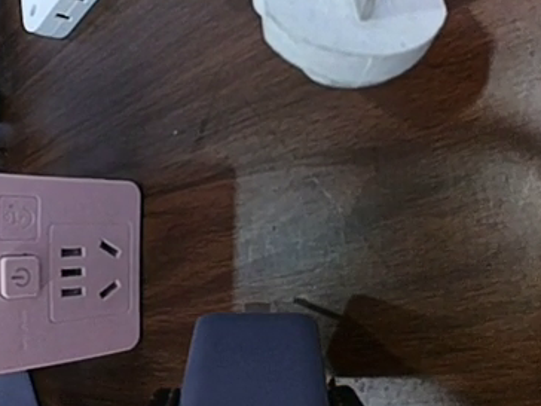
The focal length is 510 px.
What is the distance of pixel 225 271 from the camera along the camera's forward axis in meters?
0.146

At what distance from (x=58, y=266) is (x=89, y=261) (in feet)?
0.038

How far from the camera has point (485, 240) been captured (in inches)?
3.98

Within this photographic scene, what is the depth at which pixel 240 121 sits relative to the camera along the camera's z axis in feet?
0.468

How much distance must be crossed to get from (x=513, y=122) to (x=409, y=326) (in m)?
0.051

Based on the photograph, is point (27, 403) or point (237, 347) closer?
point (237, 347)

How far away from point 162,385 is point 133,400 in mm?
21

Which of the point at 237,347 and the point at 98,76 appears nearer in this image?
the point at 237,347

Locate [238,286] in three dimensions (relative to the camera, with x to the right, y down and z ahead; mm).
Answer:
(-9, 24, 143)

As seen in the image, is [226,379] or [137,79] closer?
[226,379]

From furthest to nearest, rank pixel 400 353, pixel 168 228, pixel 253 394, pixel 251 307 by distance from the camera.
pixel 168 228 → pixel 251 307 → pixel 400 353 → pixel 253 394

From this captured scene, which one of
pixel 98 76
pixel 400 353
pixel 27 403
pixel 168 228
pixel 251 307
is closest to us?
pixel 400 353

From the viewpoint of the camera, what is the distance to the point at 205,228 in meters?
0.151

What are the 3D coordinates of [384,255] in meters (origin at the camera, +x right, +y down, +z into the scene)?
(0.026, 0.012, 0.116)

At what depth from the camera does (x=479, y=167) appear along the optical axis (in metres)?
0.102

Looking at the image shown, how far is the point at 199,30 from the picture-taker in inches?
6.02

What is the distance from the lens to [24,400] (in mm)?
212

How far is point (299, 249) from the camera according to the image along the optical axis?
13.0cm

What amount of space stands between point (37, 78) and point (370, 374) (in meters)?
0.201

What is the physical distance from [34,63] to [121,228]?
0.397 ft

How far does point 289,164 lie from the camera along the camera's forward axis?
0.132 meters

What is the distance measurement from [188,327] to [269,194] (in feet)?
0.175

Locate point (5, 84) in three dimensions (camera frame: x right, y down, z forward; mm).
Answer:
(-149, -64, 250)
